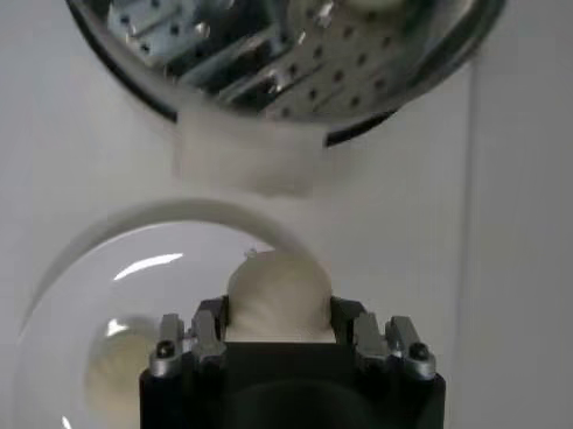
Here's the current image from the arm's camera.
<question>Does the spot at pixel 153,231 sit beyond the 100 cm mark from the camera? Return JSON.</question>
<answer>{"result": false}</answer>
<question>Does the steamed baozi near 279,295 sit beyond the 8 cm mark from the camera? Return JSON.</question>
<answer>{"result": true}</answer>
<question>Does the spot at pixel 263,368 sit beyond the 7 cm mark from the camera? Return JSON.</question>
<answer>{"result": true}</answer>
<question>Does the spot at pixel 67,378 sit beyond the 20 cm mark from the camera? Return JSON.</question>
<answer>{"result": true}</answer>
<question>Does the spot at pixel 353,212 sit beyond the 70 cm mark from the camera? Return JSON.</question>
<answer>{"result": false}</answer>
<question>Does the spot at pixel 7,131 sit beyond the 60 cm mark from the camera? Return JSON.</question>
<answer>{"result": false}</answer>
